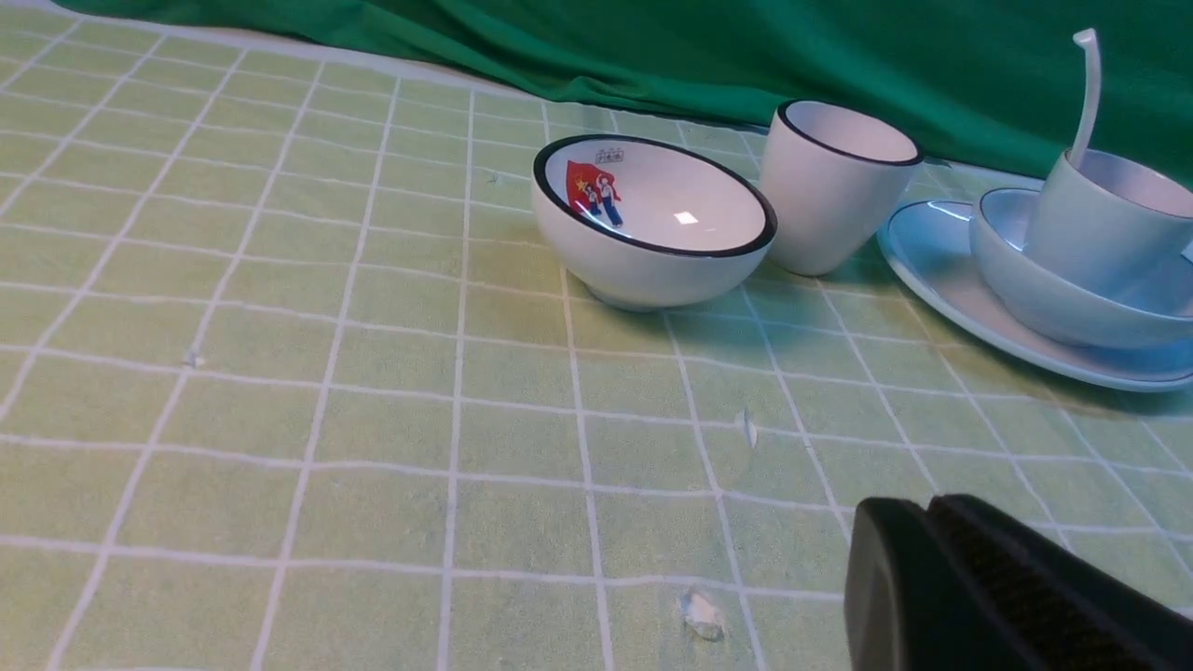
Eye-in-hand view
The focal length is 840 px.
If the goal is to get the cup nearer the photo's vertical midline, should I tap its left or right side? Right
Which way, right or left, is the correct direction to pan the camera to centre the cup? Right
